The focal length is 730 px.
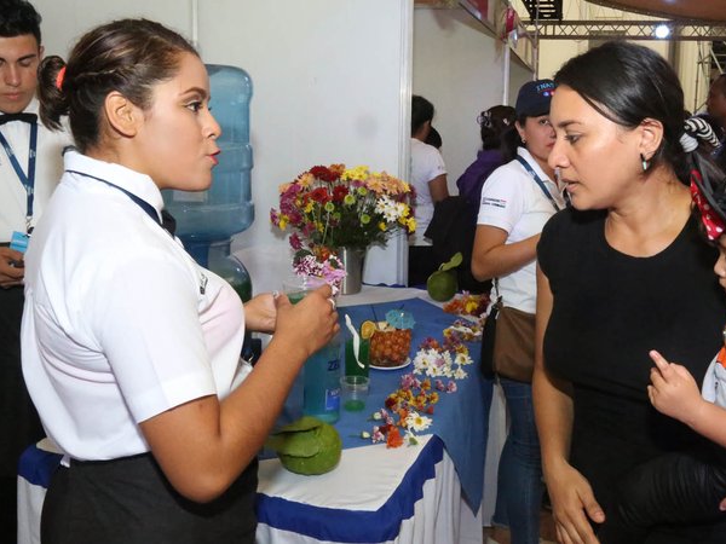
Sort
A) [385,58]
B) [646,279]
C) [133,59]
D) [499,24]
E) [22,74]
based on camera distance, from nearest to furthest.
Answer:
1. [133,59]
2. [646,279]
3. [22,74]
4. [385,58]
5. [499,24]

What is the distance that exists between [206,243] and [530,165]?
4.62 ft

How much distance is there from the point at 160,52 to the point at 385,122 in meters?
2.61

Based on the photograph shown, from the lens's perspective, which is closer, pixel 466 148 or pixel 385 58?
pixel 385 58

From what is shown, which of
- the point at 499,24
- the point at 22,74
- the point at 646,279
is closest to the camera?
the point at 646,279

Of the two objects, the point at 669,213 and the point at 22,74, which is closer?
the point at 669,213

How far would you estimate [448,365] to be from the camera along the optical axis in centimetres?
245

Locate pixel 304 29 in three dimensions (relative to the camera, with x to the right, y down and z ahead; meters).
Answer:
(-0.29, -1.20, 3.65)

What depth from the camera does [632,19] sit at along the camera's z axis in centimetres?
1296

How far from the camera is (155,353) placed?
965 mm

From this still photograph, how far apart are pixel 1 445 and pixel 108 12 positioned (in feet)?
7.62

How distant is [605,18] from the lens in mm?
13172

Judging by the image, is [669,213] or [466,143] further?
[466,143]

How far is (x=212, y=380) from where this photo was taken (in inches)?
40.2

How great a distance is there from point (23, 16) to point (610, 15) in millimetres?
14552

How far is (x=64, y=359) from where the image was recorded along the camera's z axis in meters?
1.09

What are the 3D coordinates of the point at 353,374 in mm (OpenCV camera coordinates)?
(-26, 314, 2261)

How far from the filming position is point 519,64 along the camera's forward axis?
9198 millimetres

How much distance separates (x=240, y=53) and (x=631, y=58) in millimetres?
2724

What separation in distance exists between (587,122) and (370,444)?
3.26ft

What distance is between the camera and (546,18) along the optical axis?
39.0ft

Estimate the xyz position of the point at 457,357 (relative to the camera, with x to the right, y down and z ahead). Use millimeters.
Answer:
(329, 295, 2516)

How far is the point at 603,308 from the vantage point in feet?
4.68
